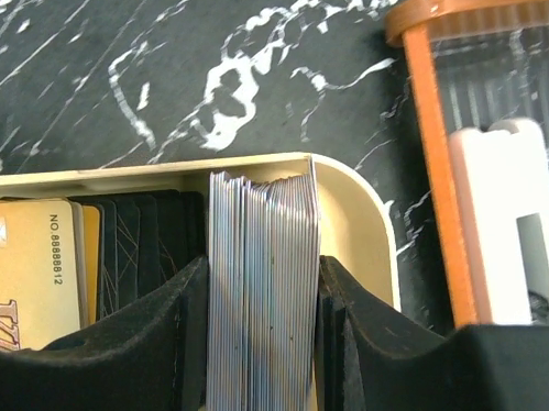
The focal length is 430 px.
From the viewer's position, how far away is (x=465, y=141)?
7.28 inches

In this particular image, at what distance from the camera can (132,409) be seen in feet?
0.200

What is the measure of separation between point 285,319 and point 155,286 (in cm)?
6.5

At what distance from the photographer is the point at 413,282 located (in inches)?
8.33

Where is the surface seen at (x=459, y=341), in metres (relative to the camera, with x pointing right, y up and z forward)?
(0.016, -0.012, 0.038)

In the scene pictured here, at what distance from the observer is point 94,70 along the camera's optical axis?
179mm

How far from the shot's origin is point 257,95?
7.63 inches

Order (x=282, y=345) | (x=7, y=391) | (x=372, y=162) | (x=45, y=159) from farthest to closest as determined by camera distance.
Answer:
(x=372, y=162) → (x=45, y=159) → (x=282, y=345) → (x=7, y=391)

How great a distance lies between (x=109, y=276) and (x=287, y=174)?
7.8cm

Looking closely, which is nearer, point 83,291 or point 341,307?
point 341,307

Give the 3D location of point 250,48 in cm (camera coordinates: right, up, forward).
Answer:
(-1.1, 6.9, 19.3)

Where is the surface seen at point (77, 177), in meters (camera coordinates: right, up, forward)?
(-0.064, 0.009, 0.143)

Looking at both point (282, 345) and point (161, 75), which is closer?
point (282, 345)

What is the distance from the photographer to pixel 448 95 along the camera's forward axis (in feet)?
0.696

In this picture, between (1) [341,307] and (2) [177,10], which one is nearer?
(1) [341,307]

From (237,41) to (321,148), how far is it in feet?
0.199

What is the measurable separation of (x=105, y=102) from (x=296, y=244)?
0.109 m

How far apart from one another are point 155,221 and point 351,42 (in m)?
0.121

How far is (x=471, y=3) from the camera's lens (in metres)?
0.167

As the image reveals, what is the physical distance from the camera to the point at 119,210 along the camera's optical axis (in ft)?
0.548

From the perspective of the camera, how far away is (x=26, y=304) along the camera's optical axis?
15.3 centimetres

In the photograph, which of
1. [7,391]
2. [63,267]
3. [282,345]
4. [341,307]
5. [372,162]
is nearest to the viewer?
[7,391]

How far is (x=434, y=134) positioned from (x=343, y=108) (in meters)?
0.043
